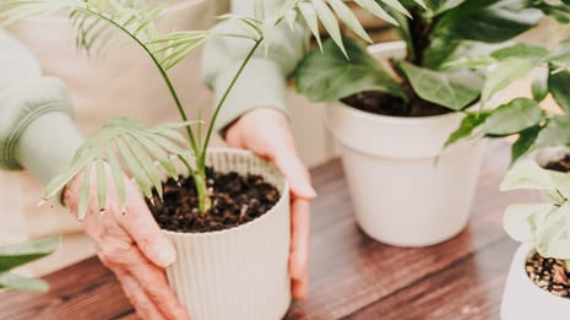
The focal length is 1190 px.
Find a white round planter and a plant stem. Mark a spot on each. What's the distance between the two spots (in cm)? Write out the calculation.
White round planter: at (406, 169), depth ≈ 124.3 cm
Plant stem: at (158, 68), depth ≈ 104.6 cm
Difference across the image ≈ 24.7 cm
Depth difference = 124.3 − 104.6 = 19.7 cm
Straight-line distance = √(difference across the image² + depth difference²) = √(24.7² + 19.7²) = 31.6 cm
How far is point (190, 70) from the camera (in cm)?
139.7
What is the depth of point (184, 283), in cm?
110.7
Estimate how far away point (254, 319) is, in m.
1.144
